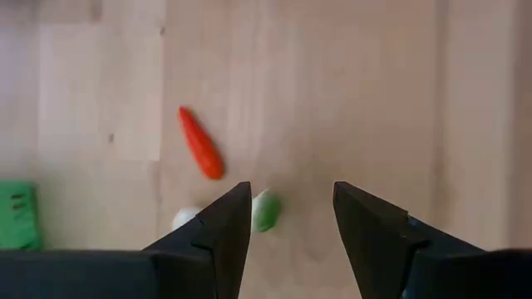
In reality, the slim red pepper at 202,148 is 0.6 inches wide.
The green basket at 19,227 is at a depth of 7.0 inches.
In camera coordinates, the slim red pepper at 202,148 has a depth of 7.0 inches.
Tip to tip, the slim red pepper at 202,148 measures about 2.2 inches.
